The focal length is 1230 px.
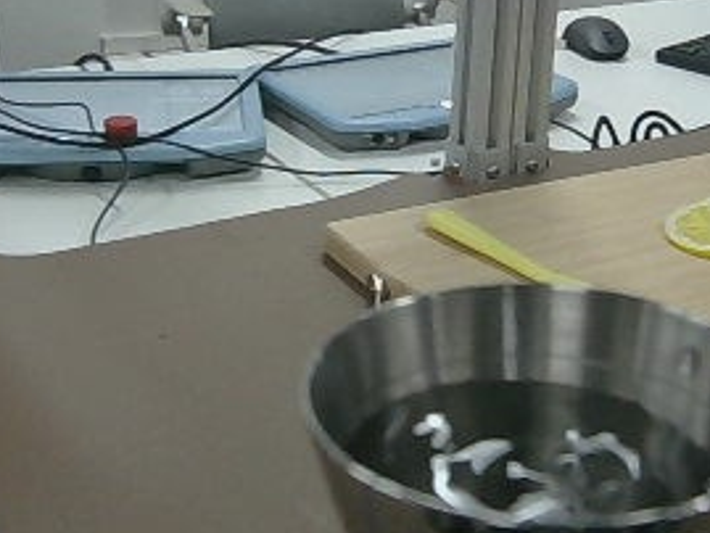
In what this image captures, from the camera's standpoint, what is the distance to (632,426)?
18.6 centimetres

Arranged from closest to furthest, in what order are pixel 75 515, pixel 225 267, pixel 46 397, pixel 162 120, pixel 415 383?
1. pixel 415 383
2. pixel 75 515
3. pixel 46 397
4. pixel 225 267
5. pixel 162 120

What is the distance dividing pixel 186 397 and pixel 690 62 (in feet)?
3.454

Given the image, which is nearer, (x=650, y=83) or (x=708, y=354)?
(x=708, y=354)

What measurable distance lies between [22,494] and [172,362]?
0.361ft

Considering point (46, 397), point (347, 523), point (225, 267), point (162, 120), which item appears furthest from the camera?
point (162, 120)

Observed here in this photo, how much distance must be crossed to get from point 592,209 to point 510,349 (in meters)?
0.547

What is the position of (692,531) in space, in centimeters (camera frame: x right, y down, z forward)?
(3.9, 3.1, 14.4)

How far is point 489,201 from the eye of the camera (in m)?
0.731

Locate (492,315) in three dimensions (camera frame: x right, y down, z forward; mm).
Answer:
(21, 8, 191)

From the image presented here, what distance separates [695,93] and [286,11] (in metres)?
1.114

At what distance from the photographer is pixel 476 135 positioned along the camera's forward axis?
776mm

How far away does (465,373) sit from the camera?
0.625 feet

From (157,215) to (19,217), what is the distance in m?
0.106

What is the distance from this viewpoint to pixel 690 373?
0.183 metres

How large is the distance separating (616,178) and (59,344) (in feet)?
1.192

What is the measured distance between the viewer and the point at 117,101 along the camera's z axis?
3.848 ft

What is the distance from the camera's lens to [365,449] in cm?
17.8

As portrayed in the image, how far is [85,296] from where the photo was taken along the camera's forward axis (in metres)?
0.644

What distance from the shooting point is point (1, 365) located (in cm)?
58.0

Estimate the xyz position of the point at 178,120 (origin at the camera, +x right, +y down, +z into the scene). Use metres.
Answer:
(-0.162, -0.135, 1.131)

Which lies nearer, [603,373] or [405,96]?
[603,373]

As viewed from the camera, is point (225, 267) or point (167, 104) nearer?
point (225, 267)
